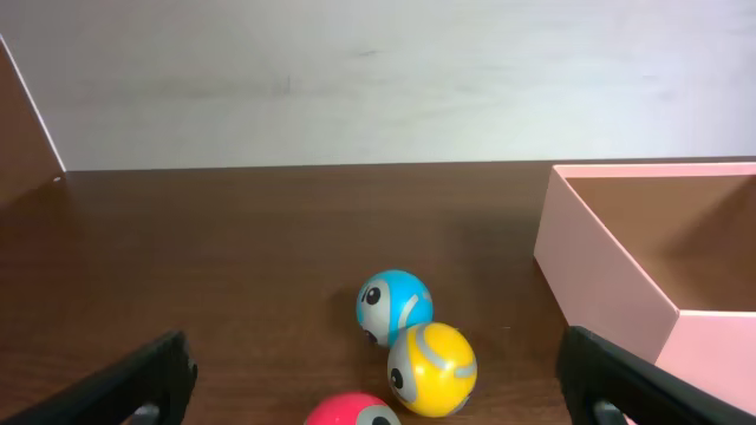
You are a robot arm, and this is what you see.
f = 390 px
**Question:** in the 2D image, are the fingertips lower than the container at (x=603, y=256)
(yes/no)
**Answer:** Yes.

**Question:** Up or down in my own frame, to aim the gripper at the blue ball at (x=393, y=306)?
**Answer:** In the gripper's own frame, the vertical direction toward the blue ball at (x=393, y=306) is down.

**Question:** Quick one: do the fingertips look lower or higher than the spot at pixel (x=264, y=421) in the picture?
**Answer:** The fingertips are higher in the picture.

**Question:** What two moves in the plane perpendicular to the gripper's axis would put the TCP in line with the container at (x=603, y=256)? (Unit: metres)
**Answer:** To line the gripper up with the container at (x=603, y=256) in its own frame, it should move 0.156 metres right and 0.071 metres down.

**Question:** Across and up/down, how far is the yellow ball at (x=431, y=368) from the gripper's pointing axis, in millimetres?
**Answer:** The sideways and vertical offset from the gripper's axis to the yellow ball at (x=431, y=368) is 32 millimetres right and 112 millimetres down.

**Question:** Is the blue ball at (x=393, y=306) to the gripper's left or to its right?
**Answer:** From what I can see, right.

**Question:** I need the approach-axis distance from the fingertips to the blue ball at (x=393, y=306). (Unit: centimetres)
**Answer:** Estimated 14.7 centimetres.

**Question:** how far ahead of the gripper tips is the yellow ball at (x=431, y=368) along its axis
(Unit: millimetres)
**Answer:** About 94 millimetres along the axis.

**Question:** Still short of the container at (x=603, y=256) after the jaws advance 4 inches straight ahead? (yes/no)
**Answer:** yes

